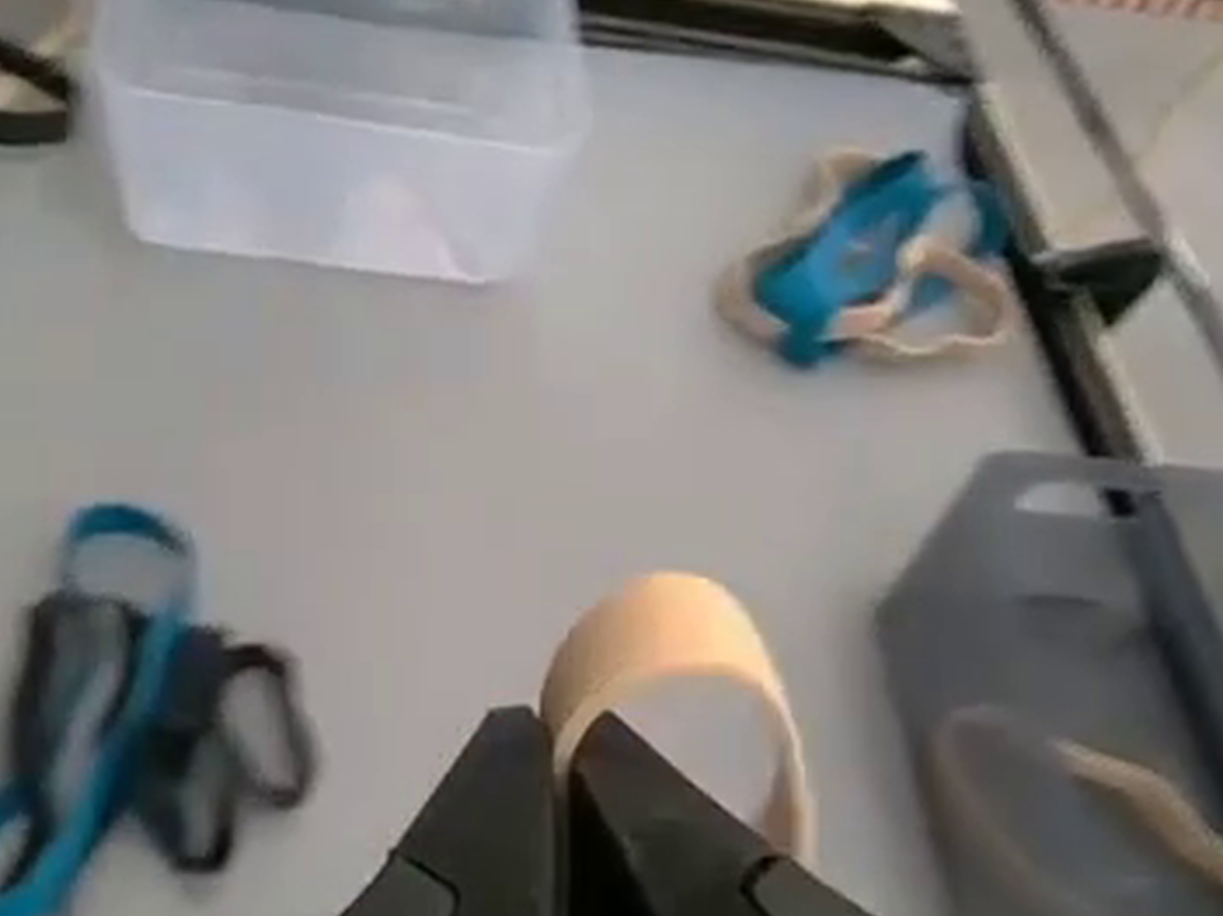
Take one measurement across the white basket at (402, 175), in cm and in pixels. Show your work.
Real size ≈ 19.2 cm
Edges: (96, 93), (586, 125)
Apparent size = √((586 − 96)² + (125 − 93)²) = 491 px
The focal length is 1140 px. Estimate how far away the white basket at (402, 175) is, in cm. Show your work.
Distance = focal length × real size / apparent size = 1140 × 19.2 / 491 = 44.6 cm
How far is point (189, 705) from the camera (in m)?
0.37
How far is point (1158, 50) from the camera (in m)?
2.50
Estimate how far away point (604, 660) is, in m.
0.11
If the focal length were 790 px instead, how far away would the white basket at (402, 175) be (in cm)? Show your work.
Distance = focal length × real size / apparent size = 790 × 19.2 / 491 = 30.9 cm
